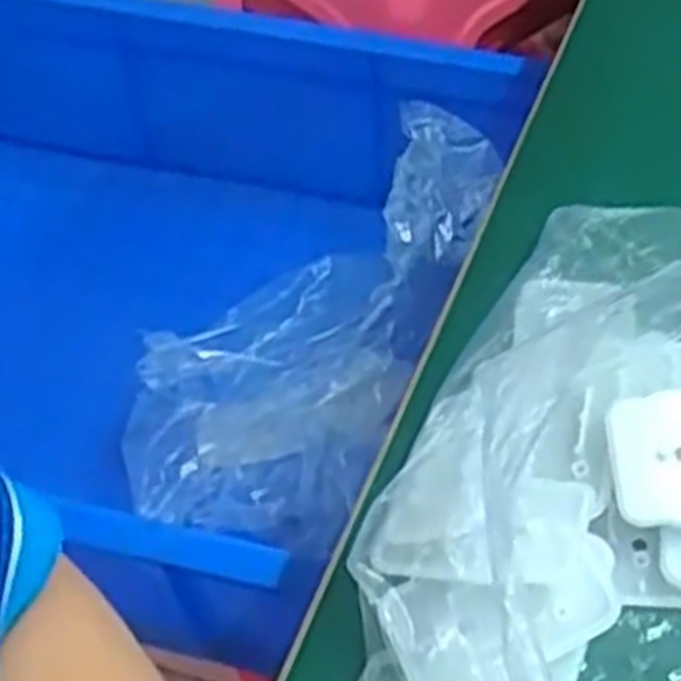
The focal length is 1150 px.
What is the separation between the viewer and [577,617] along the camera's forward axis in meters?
0.345

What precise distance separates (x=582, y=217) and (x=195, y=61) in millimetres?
455

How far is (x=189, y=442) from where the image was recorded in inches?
27.03

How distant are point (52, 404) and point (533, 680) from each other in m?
0.546

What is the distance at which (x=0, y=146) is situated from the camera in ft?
3.036

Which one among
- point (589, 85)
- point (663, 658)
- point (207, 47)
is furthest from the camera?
point (207, 47)

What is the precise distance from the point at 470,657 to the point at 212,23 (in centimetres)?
54.4

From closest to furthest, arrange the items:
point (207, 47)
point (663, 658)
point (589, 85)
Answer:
point (663, 658)
point (589, 85)
point (207, 47)

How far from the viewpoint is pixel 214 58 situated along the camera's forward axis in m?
0.797

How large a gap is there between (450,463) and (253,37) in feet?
1.559

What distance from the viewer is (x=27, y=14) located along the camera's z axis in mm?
817

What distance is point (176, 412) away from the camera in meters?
0.690

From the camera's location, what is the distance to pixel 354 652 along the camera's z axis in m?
0.348

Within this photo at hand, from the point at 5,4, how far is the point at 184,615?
461 millimetres

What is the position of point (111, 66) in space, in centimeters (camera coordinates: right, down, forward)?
(-16.0, -19.2, 83.3)

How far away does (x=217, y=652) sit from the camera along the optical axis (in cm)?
60.3

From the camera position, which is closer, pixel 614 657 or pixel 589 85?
pixel 614 657

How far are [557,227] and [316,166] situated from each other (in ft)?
1.463

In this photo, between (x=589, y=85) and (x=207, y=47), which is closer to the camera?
(x=589, y=85)

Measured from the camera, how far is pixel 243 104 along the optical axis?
82.9cm

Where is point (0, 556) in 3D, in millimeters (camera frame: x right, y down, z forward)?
(-82, 52, 283)

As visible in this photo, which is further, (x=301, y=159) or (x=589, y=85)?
(x=301, y=159)

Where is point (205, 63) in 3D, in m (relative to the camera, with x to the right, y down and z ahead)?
(-0.091, -0.189, 0.803)
